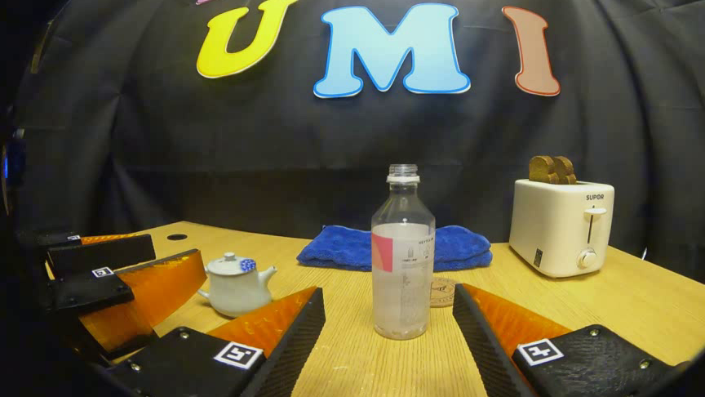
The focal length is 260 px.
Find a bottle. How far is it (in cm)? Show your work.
Location: (401, 221)
Opposite edges: (372, 252), (433, 252)
Apparent span = 433 - 372 = 61 px
Actual span ≈ 5.3 cm
Distance = focal length * actual span / apparent span = 260 * 5.3 / 61 = 22.6 cm
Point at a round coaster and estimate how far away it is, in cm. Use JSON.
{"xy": [441, 295], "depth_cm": 31.4}
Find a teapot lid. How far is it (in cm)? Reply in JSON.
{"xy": [231, 264], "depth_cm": 23.6}
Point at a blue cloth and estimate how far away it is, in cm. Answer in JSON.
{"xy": [339, 247], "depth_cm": 45.5}
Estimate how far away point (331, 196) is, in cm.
56.7
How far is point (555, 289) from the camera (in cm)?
28.8
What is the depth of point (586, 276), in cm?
30.0
